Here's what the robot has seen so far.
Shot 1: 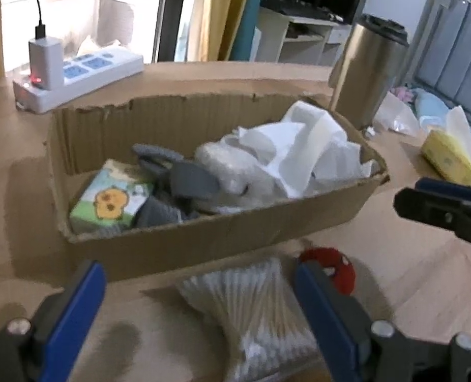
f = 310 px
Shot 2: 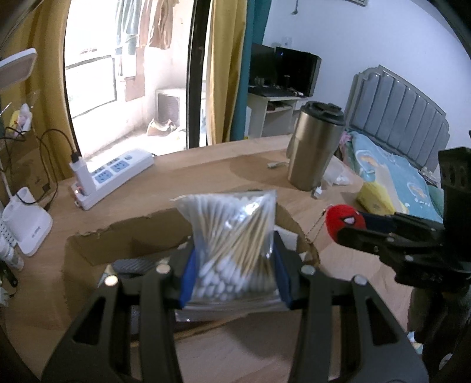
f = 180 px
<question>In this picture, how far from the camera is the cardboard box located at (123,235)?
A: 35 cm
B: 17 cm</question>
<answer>B</answer>
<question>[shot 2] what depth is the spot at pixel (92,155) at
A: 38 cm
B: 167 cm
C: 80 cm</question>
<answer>B</answer>
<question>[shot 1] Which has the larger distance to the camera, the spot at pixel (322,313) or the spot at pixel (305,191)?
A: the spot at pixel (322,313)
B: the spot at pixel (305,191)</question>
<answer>B</answer>
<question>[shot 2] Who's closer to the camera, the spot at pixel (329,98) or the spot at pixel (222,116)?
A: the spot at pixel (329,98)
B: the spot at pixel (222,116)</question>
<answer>B</answer>
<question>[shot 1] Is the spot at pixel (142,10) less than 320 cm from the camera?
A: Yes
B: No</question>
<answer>A</answer>
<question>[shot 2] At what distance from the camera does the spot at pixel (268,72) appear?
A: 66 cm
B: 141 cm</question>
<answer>B</answer>
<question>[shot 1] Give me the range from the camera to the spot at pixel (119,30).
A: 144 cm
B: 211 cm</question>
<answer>B</answer>
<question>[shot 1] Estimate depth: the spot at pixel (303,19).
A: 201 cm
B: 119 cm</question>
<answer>B</answer>
